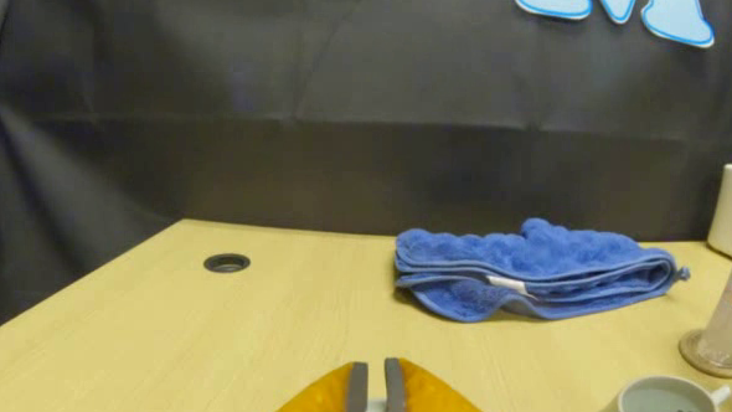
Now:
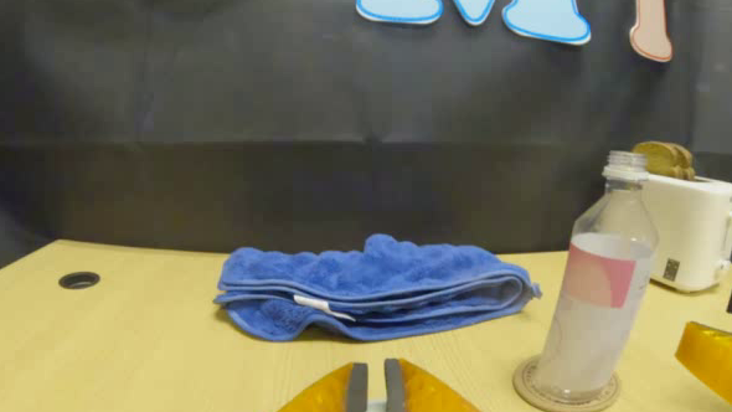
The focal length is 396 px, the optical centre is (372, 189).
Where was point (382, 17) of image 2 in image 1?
[539, 10]
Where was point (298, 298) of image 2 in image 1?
[492, 278]
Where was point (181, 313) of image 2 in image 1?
[356, 295]
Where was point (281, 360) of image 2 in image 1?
[477, 340]
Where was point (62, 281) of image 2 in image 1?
[207, 263]
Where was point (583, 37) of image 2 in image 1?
[708, 41]
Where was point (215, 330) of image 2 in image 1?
[399, 312]
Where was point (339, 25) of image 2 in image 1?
[497, 14]
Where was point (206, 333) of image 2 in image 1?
[392, 315]
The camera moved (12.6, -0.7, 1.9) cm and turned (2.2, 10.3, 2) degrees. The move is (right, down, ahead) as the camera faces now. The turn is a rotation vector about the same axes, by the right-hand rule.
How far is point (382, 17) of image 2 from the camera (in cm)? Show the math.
Match in image 1: (539, 10)
Lens distortion: too large to triangulate
Estimated depth ≈ 51.5 cm
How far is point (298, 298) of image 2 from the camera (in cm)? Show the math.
Match in image 1: (492, 278)
Lens distortion: too large to triangulate
Estimated depth ≈ 36.6 cm
